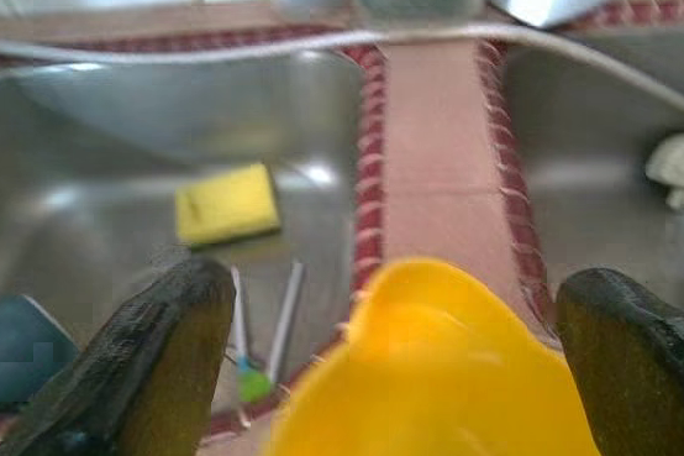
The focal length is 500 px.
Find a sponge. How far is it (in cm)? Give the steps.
Position in the image: (227, 206)
Edges: (176, 216), (273, 194)
Span in pixels = sqrt((273 - 176)**2 + (216 - 194)**2) = 99 px
Actual span ~ 9.6 cm
Depth = focal length * actual span / span in pixels = 500 * 9.6 / 99 = 48.5 cm
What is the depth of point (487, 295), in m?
0.139
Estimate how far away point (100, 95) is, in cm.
44.9
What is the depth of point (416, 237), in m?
0.248
